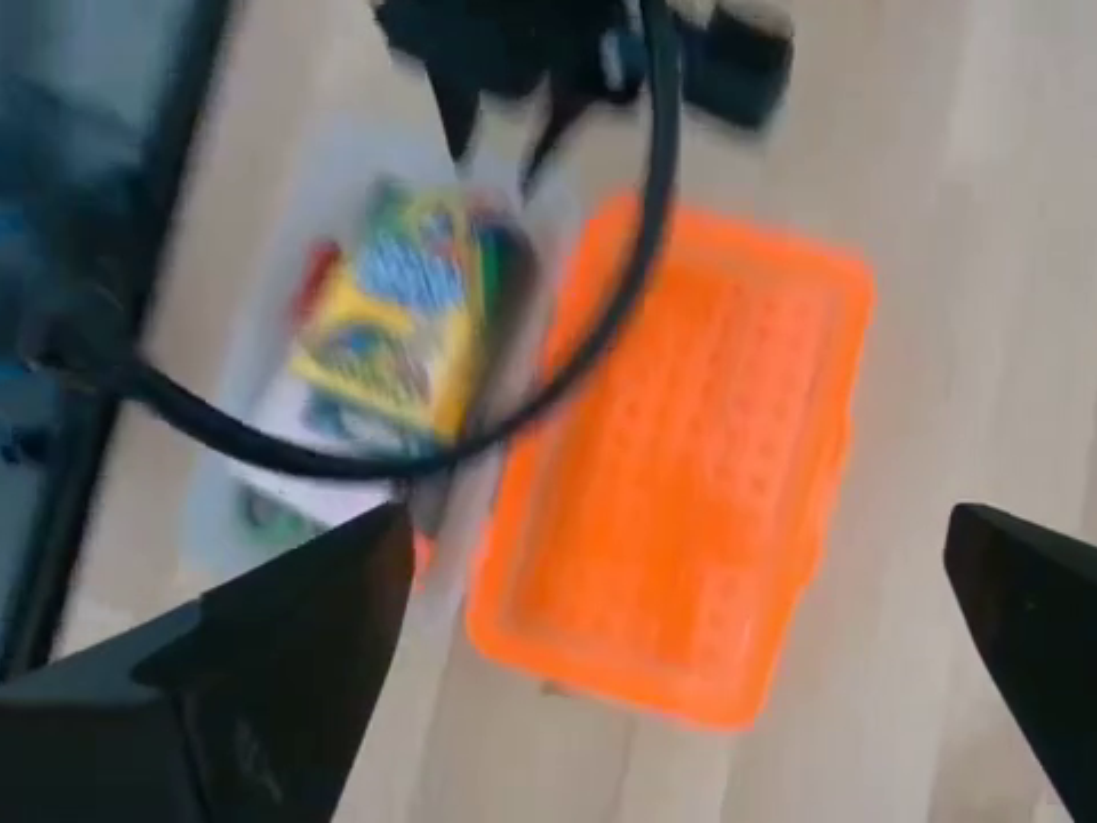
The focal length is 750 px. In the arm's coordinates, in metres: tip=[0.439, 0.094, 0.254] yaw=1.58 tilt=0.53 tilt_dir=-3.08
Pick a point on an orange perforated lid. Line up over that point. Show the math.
Orange perforated lid: at (657, 536)
Going straight down, the gripper lands at: (646, 540)
Gap right in the picture ≈ 0.005 m
Gap up in the picture ≈ 0.003 m
Picture right, in the arm's axes = (cos(yaw), sin(yaw)) = (cos(1.58), sin(1.58)) = (-0.009, 1.000)
Picture up, in the arm's axes = (-sin(yaw), cos(yaw)) = (-1.000, -0.009)
Move = gap right × picture right + gap up × picture up = 0.005 × (-0.009, 1.000) + 0.003 × (-1.000, -0.009) = (-0.003, 0.005) m
Goal = tip + move = (0.439, 0.094) + (-0.003, 0.005) = (0.436, 0.099) m
Distance to move = √((-0.003)² + 0.005²) = 0.006 m
Lined up before the move (within 0.02 m)? 0.006 < 0.02, so yes
